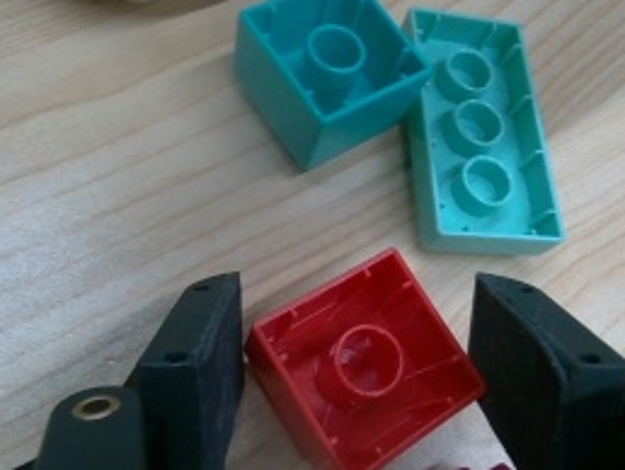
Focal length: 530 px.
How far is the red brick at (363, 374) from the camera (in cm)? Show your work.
Actual size ≈ 2.9 cm
Edges: (311, 295), (411, 446)
Size in the image = √((411 − 311)² + (446 − 295)²) = 181 px
Depth = focal length × actual size / size in the image = 530 × 2.9 / 181 = 8.5 cm
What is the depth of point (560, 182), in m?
0.14
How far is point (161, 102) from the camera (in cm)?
12.6
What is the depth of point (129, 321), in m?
0.11
